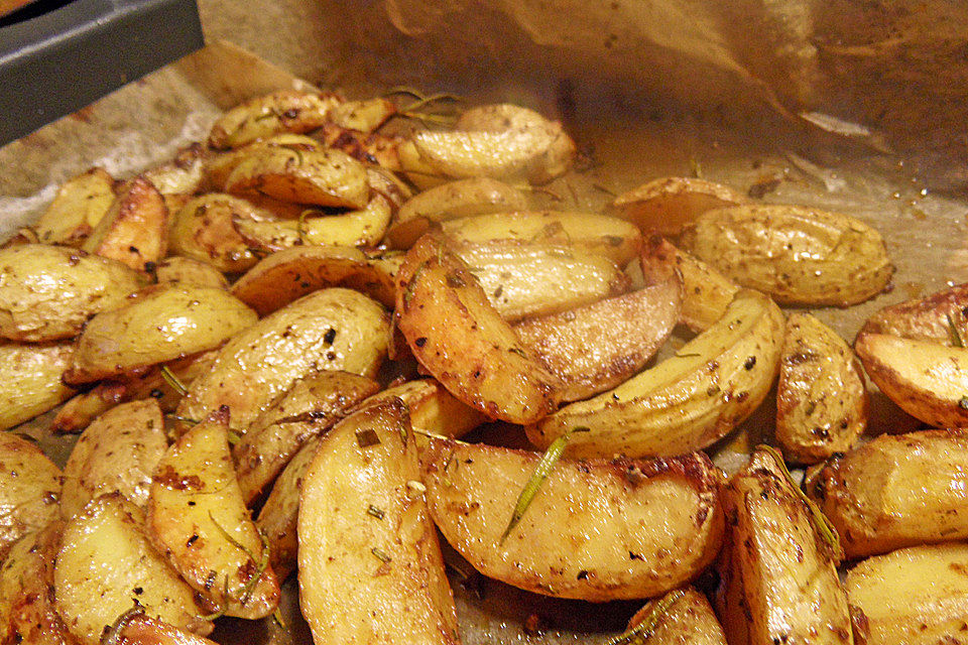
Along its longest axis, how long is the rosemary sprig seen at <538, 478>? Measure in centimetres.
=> 3.1 cm
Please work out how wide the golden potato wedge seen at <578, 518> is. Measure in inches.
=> 1.2 in
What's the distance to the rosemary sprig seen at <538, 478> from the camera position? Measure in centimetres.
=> 15.2 cm
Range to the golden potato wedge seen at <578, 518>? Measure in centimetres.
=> 15.0 cm
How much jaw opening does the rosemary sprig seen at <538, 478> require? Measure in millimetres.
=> 3 mm
